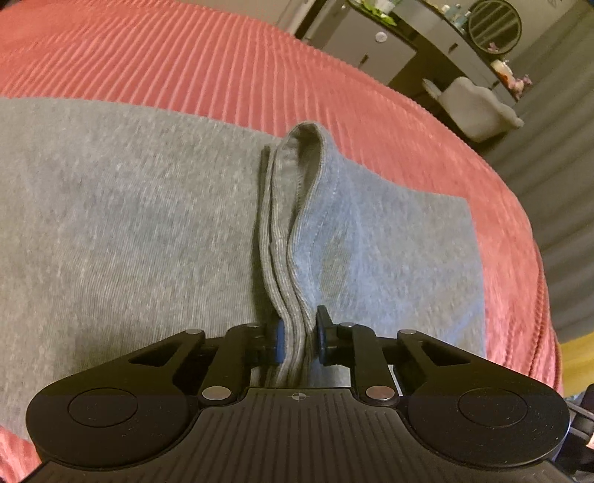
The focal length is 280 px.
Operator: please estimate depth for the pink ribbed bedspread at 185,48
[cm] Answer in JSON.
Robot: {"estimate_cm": 23.2}
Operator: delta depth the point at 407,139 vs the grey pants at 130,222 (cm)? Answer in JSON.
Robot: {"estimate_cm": 24.9}
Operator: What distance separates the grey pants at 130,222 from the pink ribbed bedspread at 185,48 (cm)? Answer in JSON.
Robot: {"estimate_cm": 23.5}
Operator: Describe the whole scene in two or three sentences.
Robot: A black two-jaw gripper is over a bed with a coral-pink ribbed cover, pinching a raised fold in a grey piece of clothing. Behind the bed are grey drawers, a desk with a round mirror and a pale chair. A grey curtain hangs on the right.
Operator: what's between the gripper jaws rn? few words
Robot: a fold of grey fabric
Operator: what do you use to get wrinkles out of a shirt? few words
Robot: an iron or steamer
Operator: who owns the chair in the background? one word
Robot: Unknown
